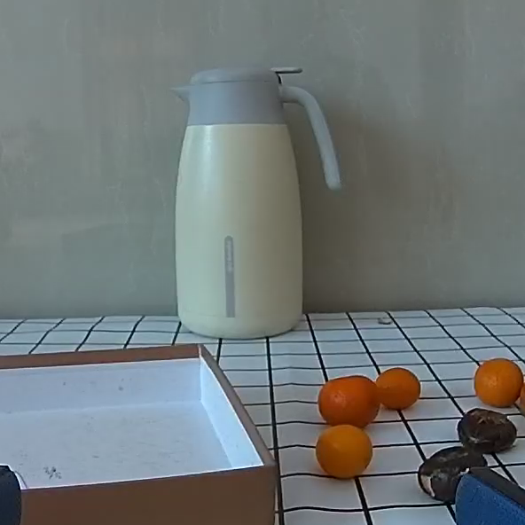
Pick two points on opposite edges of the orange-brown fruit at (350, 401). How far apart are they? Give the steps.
Physical size ~ 4.2 cm
Opposite edges: (317, 401), (379, 401)
Size in the image = 379 - 317 = 62 px
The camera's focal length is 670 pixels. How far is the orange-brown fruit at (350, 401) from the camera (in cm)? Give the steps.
Distance = focal length * physical size / size in the image = 670 * 4.2 / 62 = 45.4 cm
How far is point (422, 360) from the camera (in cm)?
60.6
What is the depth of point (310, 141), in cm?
74.7
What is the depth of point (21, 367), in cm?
48.2
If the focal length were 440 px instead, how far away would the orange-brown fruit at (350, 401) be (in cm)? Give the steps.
Distance = focal length * physical size / size in the image = 440 * 4.2 / 62 = 29.8 cm
